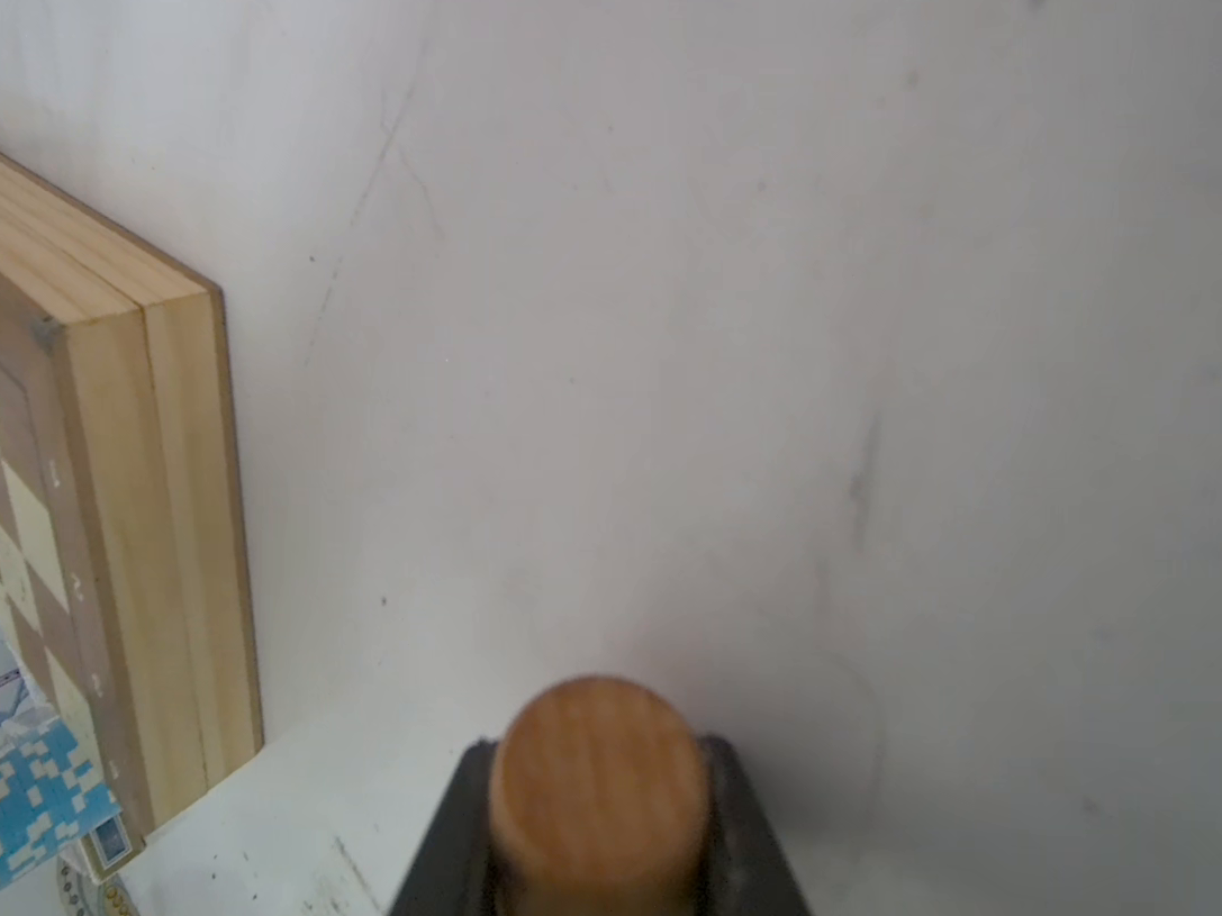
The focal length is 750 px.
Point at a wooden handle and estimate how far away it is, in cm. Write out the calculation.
Location: (596, 789)
Edge pixels: (499, 869), (697, 869)
Apparent span = 697 - 499 = 198 px
Physical span: about 1.8 cm
Depth = focal length * physical span / apparent span = 750 * 1.8 / 198 = 6.8 cm
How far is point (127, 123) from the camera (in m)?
0.152
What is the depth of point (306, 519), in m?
0.147
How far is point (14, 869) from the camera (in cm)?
24.8
